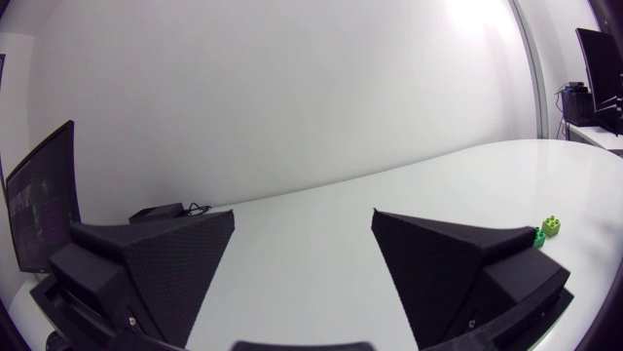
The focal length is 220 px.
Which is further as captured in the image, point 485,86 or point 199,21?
point 485,86

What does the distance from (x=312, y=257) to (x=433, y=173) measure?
0.49 m

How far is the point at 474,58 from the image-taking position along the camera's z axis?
2.293 feet

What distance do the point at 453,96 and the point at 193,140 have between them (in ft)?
3.45

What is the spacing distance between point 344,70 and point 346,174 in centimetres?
36.8

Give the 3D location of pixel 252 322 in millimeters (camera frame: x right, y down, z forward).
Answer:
(-69, 232, 247)

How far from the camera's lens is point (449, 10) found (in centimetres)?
65.3

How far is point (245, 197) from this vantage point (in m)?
0.80

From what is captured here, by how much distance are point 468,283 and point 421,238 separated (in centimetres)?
2.6

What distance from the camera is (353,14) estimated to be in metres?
0.67

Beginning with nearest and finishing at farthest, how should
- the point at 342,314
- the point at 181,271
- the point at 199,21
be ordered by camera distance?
the point at 181,271
the point at 342,314
the point at 199,21

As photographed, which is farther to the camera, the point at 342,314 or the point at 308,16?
the point at 308,16

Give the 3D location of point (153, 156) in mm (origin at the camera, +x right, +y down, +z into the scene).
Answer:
(-604, -9, 761)

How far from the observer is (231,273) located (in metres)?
0.38

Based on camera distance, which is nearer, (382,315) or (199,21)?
(382,315)

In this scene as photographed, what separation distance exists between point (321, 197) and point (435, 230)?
0.63 m

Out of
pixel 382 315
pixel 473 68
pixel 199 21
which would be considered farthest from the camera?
pixel 473 68

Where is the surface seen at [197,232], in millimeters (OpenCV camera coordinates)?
(-40, 28, 74)

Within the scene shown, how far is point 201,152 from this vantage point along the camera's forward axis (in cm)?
76.4

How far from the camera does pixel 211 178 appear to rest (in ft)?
2.57

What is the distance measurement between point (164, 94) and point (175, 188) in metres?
0.38

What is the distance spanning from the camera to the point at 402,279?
0.236 feet

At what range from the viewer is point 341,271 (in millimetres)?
327
